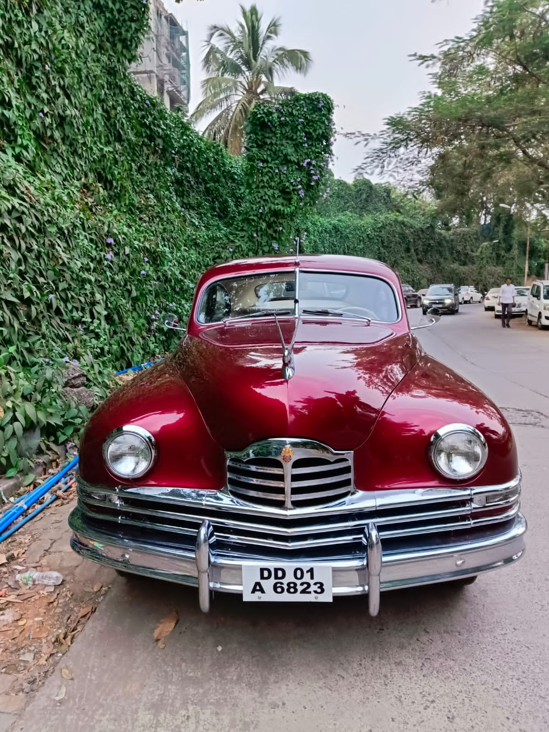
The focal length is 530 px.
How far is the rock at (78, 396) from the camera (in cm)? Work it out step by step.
Edge pixels: (63, 389), (95, 402)
Physical span ~ 31.2 cm
Span in pixels = sqrt((95 - 63)**2 + (402 - 389)**2) = 35 px
Distance from the camera = focal length * physical span / span in pixels = 530 * 31.2 / 35 = 472.5 cm
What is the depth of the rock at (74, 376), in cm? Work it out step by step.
Edge pixels: (73, 364), (73, 388)
Physical span ~ 22.3 cm
Span in pixels = 388 - 364 = 24 px
Distance from the camera = focal length * physical span / span in pixels = 530 * 22.3 / 24 = 492.5 cm
